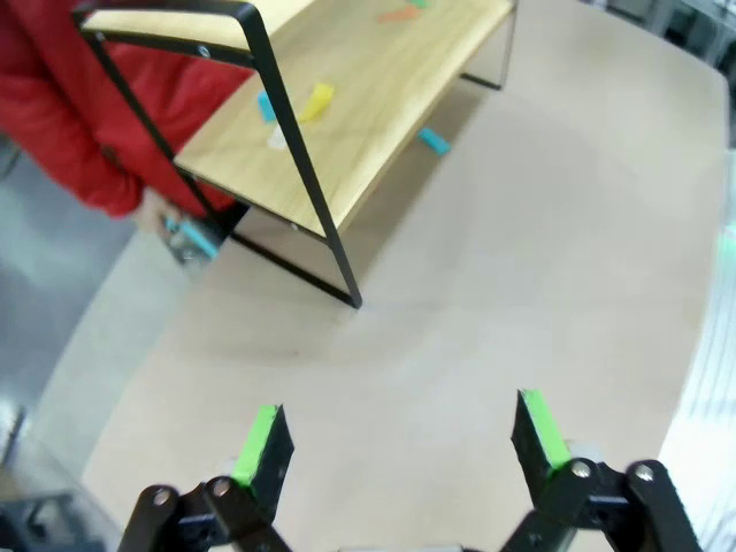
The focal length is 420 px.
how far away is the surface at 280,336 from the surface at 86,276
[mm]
1692
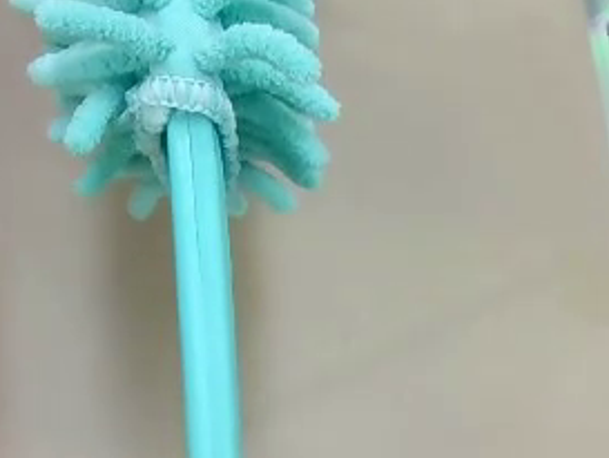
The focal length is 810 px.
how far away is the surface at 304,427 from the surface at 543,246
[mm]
164
